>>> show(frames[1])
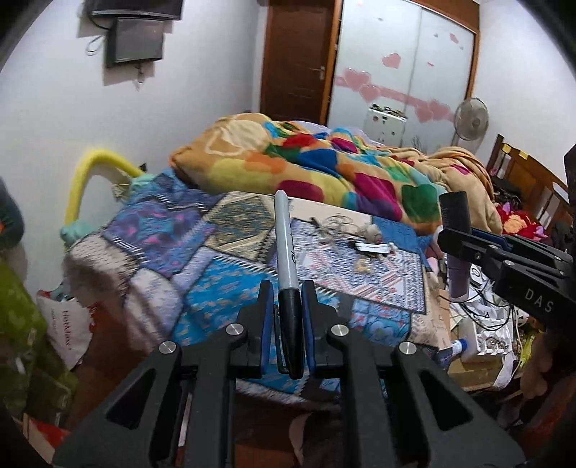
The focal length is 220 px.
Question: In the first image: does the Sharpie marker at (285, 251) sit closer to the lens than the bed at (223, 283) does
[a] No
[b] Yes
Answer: b

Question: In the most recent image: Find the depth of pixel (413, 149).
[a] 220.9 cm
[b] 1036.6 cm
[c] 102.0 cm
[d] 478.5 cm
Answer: c

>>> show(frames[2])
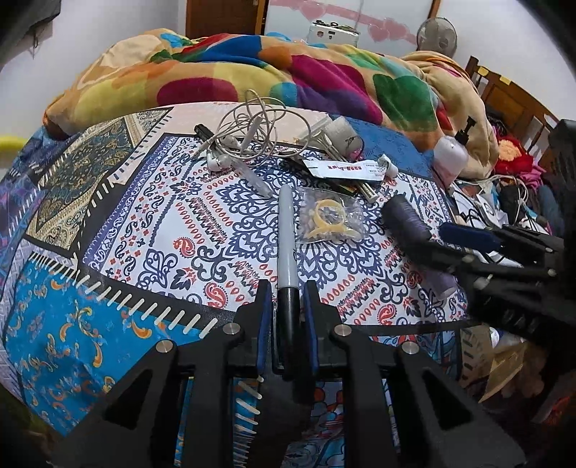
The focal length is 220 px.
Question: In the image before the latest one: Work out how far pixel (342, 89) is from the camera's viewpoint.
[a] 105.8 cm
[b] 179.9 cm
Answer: b

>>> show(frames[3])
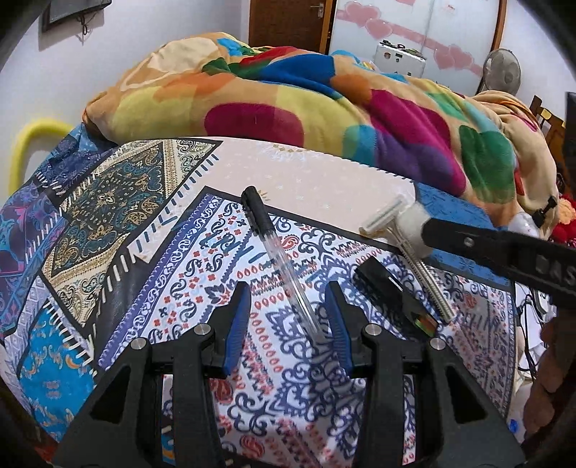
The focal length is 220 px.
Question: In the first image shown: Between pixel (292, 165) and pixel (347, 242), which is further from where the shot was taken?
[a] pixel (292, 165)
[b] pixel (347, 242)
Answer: a

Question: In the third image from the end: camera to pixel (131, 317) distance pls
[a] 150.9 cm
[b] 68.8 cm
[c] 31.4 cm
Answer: c

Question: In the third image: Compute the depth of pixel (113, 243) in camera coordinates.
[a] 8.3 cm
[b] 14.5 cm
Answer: b

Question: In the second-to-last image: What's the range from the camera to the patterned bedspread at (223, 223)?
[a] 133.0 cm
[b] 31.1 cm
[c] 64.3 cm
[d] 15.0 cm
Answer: d

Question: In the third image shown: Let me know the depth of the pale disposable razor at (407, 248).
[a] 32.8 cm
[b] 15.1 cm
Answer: b

